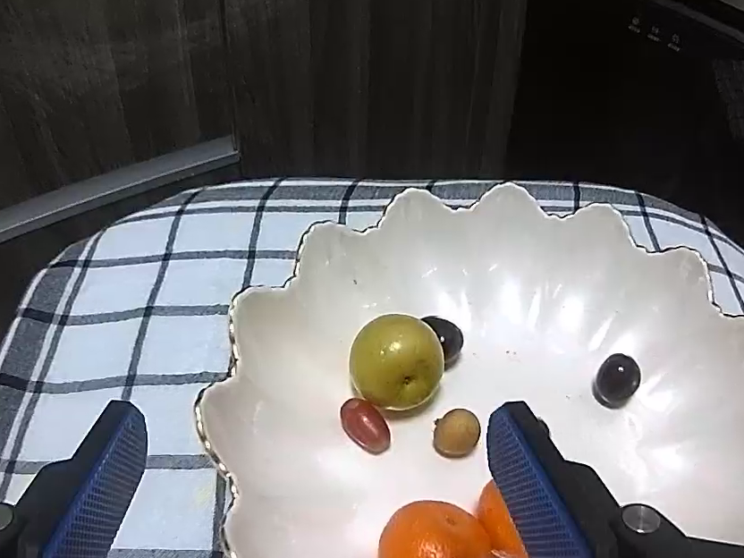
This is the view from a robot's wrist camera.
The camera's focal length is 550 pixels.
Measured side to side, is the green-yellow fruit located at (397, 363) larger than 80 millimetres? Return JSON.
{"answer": false}

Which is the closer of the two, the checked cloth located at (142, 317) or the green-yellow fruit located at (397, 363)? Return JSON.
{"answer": "green-yellow fruit"}

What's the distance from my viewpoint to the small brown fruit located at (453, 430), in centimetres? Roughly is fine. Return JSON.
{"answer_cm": 25}

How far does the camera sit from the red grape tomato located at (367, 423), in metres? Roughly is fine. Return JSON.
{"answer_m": 0.26}

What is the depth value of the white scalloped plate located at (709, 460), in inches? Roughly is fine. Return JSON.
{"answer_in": 9}

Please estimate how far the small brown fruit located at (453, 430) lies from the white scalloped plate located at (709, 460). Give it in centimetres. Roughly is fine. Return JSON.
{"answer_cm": 14}

